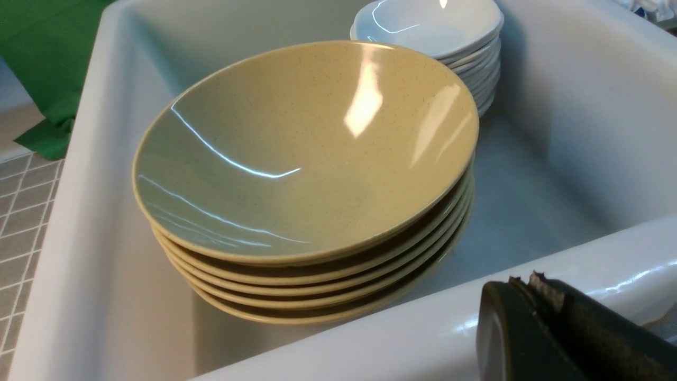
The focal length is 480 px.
The distance from the camera to the spot at 88,191 is 0.315m.
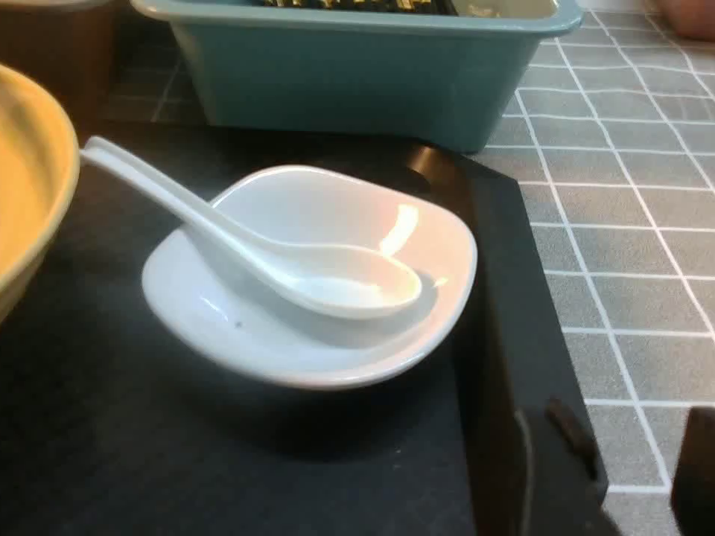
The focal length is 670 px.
The distance from the camera to the spot at 313,483 is 0.238m.
